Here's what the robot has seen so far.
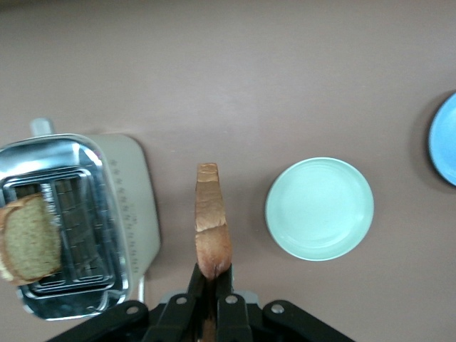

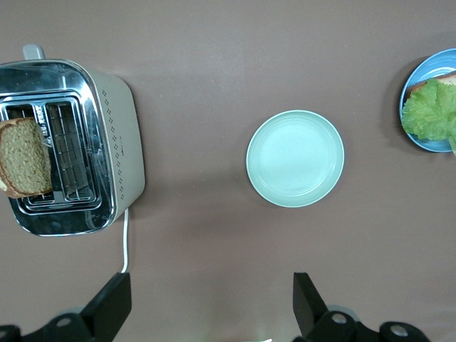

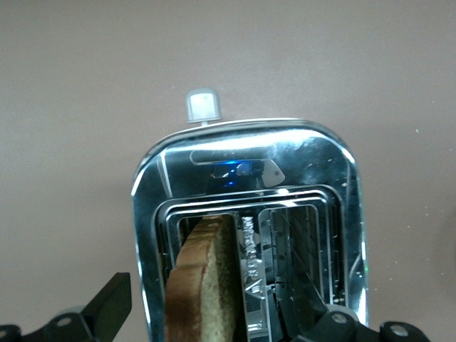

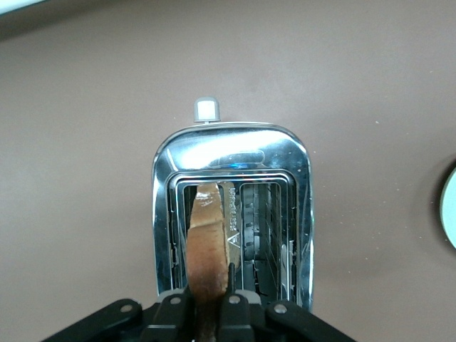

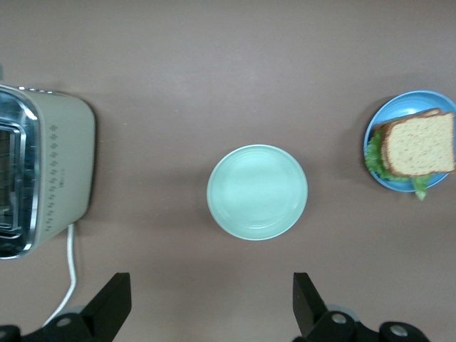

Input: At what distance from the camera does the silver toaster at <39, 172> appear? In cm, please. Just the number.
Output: 37.7
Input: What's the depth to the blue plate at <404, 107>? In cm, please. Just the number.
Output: 54.5
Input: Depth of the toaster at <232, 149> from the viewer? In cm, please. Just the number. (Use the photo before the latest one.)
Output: 23.5
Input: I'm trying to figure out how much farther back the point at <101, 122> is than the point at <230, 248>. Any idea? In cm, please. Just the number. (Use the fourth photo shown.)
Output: 25.6
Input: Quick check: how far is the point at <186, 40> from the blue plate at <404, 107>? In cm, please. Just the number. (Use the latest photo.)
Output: 44.6
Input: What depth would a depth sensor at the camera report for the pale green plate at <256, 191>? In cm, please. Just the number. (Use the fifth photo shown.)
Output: 57.1
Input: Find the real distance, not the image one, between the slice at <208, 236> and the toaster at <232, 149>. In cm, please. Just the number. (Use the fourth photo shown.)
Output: 11.5
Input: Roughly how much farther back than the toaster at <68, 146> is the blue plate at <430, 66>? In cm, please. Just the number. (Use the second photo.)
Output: 14.0
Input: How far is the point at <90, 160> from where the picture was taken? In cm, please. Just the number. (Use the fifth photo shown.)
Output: 50.2
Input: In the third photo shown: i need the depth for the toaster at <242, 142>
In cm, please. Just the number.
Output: 16.8
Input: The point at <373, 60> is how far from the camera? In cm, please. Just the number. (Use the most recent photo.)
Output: 53.1
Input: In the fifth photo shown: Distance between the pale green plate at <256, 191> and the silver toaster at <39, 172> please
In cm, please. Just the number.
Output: 37.4
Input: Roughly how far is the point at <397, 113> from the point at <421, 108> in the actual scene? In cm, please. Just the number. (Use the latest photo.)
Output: 5.0
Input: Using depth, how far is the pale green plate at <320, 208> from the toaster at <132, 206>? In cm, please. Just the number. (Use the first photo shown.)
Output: 34.1
